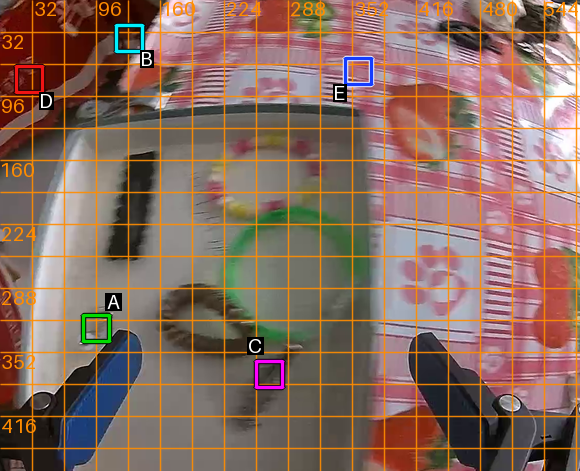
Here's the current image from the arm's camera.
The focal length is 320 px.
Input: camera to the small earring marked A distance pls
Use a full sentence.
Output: Along the camera's viewing axis, the small earring marked A is 18 centimetres out.
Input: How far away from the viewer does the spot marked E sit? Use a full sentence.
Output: Along the camera's viewing axis, the spot marked E is 24 centimetres out.
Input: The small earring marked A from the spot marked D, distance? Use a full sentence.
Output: A straight line from the small earring marked A to the spot marked D would be 96 centimetres long.
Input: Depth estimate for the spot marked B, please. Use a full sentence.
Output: In camera coordinates, the spot marked B has a depth of 67 centimetres.
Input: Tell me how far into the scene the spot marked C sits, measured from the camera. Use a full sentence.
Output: From where the picture was taken, the spot marked C is about 17 centimetres away.
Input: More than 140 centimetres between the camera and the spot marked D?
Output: no
